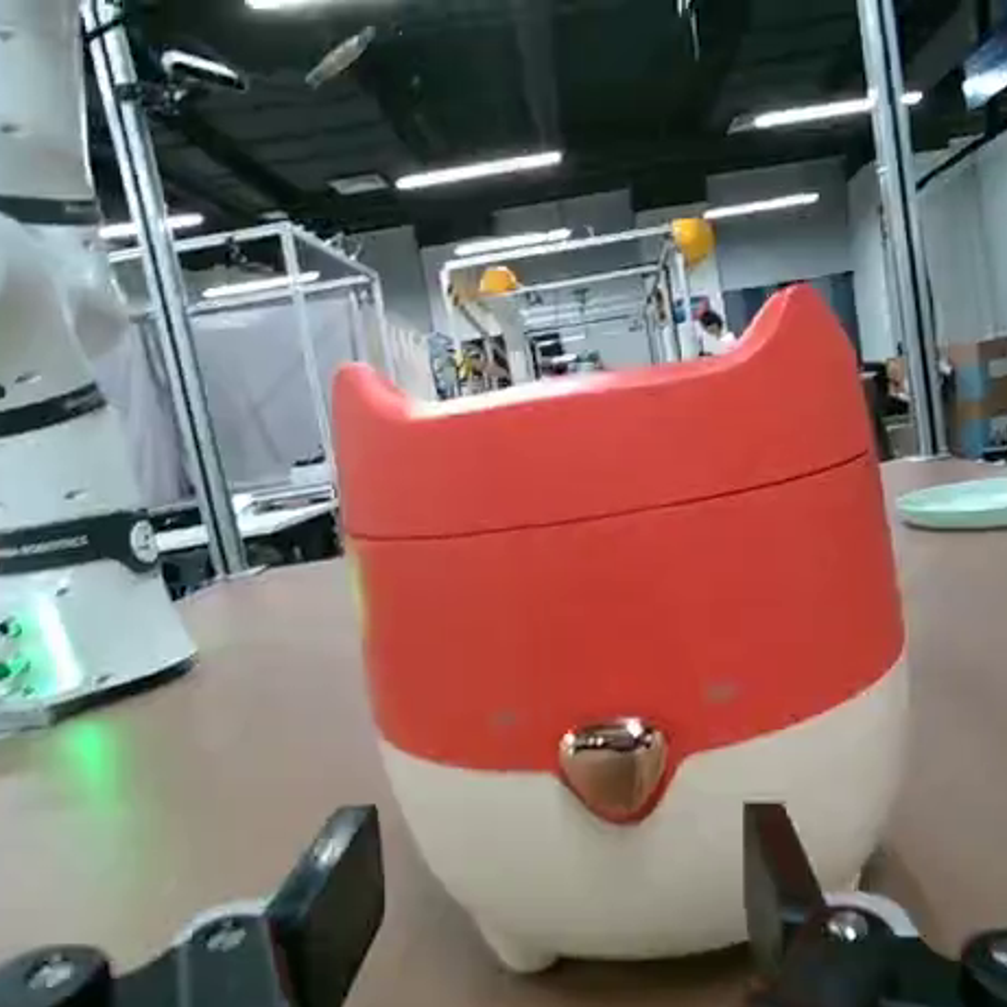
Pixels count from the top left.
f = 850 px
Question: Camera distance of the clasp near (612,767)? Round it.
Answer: 8 in.

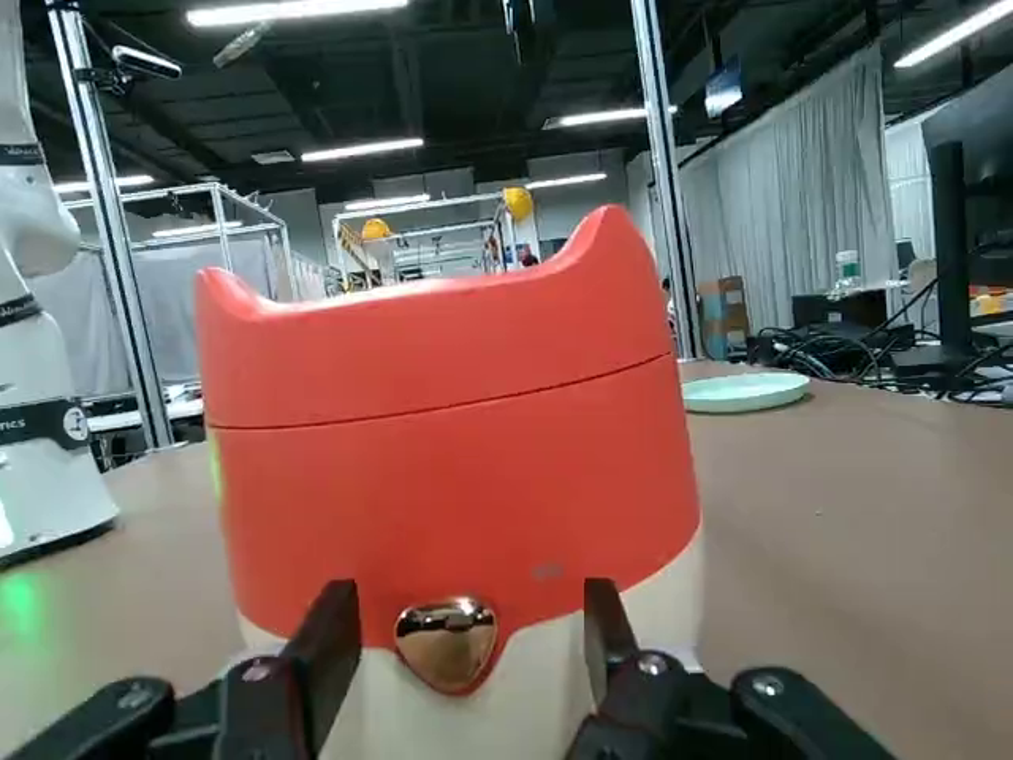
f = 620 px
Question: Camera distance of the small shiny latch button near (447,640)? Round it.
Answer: 6 in.

